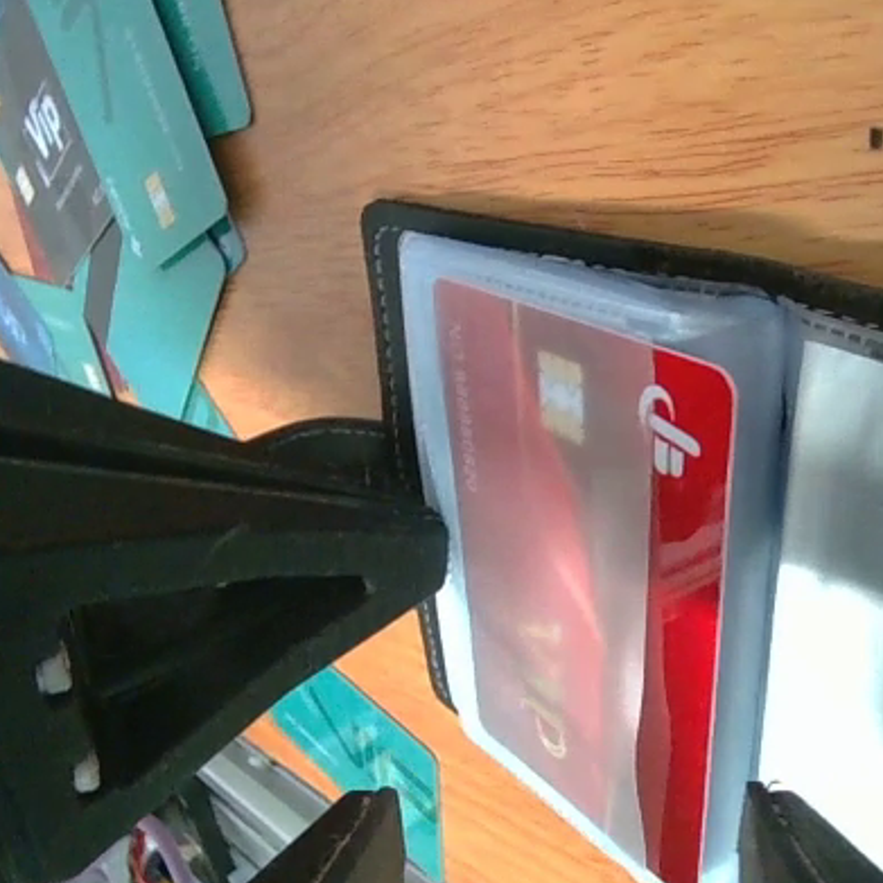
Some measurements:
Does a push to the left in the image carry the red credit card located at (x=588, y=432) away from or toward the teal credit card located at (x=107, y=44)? toward
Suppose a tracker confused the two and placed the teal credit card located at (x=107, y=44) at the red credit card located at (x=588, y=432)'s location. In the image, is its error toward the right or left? right
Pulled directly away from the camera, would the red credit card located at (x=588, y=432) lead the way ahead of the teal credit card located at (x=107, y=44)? no
